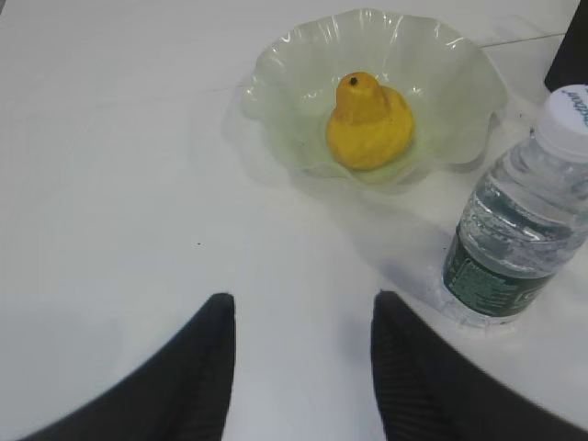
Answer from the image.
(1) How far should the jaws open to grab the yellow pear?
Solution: 2.6 inches
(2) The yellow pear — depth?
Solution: 14.1 inches
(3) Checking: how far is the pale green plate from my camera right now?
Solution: 17.2 inches
